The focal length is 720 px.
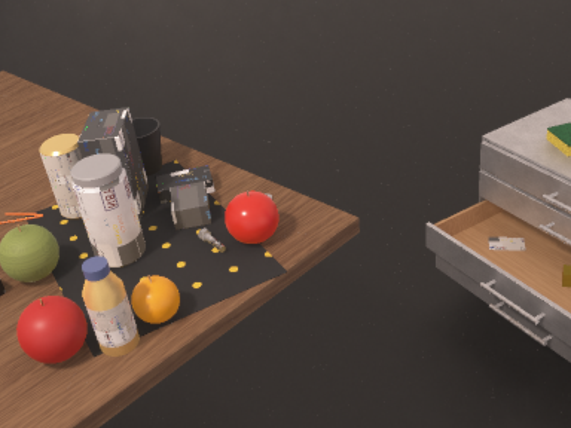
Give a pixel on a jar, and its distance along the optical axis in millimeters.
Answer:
(107,208), 940 millimeters

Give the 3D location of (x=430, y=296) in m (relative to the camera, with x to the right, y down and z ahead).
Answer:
(0.398, 0.229, 2.041)

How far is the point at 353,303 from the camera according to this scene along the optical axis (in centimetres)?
204.8

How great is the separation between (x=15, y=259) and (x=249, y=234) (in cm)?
31.7

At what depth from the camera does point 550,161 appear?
1.746 metres

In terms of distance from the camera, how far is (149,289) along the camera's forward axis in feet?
2.843

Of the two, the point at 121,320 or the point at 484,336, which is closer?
the point at 121,320

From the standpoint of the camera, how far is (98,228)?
37.64 inches

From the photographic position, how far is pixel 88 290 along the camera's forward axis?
2.646 feet

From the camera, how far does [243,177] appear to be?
1.168m

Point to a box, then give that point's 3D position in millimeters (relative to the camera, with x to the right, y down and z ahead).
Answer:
(183,180), at (-161, -53, 1132)

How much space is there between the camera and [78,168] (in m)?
0.942

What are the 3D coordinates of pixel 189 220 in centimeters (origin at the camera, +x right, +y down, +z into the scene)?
(-14.2, 1.0, 105.6)

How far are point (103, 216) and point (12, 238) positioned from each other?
133mm

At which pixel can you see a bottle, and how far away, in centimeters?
[109,308], 81.2 centimeters

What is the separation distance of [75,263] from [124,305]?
22.7cm

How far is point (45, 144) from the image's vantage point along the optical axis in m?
1.074

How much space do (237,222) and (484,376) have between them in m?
1.047
